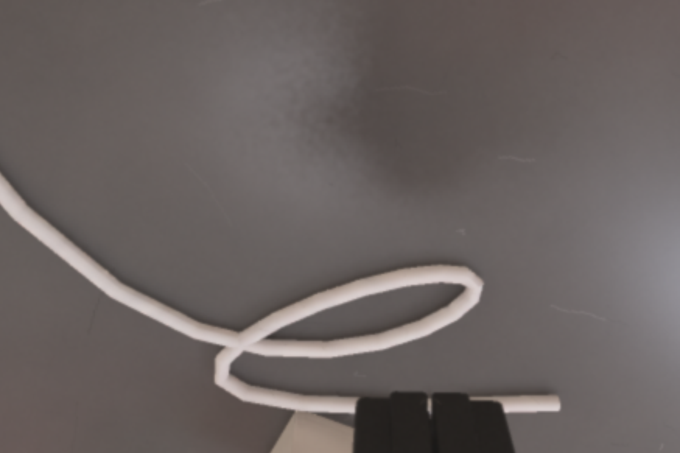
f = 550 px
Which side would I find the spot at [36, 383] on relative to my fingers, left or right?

Left

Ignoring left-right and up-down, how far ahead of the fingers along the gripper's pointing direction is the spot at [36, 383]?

8.0 centimeters

